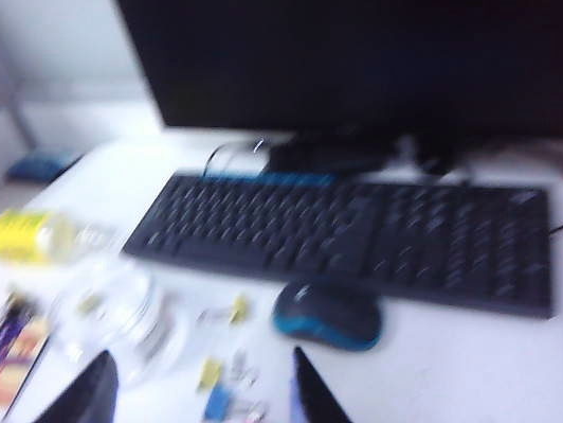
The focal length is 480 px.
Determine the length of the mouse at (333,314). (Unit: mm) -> Roughly 91 mm at its longest.
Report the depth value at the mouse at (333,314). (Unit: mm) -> Roughly 402 mm from the viewpoint.
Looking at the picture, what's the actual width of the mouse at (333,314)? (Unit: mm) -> Maybe 53 mm.
